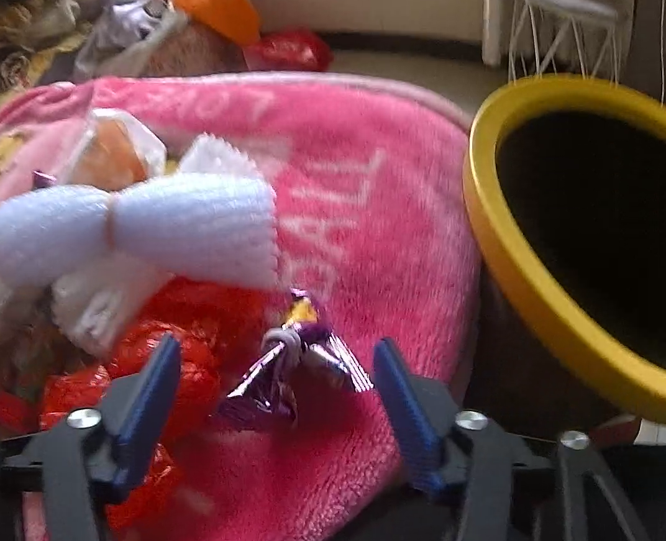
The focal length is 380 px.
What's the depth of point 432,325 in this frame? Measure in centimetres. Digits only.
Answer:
18.2
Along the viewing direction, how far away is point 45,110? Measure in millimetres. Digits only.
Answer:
415
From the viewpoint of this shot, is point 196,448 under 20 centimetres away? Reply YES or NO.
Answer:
YES
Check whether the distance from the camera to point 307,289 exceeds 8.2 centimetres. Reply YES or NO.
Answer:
YES
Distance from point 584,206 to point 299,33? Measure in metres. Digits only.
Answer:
1.405
